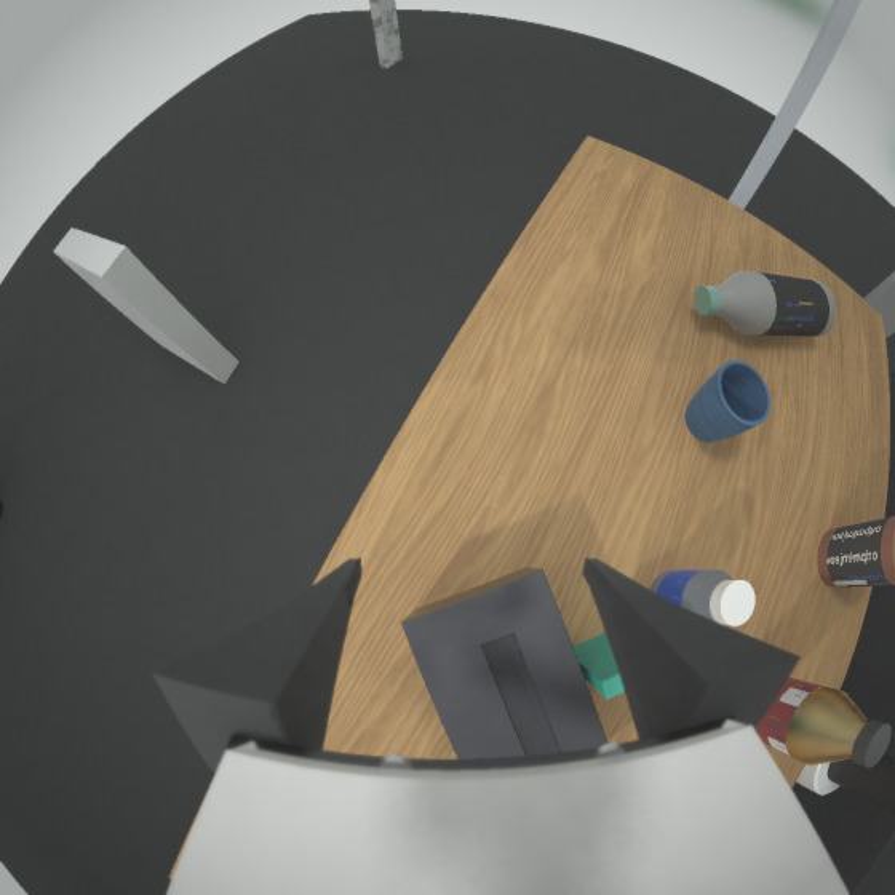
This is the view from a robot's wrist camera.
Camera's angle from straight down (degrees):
16
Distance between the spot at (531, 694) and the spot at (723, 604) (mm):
137
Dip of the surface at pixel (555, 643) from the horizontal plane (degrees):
0
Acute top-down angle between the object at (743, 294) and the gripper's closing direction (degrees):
6
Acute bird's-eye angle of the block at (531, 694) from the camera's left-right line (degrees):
69
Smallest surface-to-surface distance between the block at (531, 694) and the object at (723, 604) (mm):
85
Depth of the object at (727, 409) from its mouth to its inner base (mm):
64
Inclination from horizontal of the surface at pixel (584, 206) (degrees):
0
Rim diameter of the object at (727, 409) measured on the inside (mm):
50
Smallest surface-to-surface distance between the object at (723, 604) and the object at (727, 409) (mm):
114
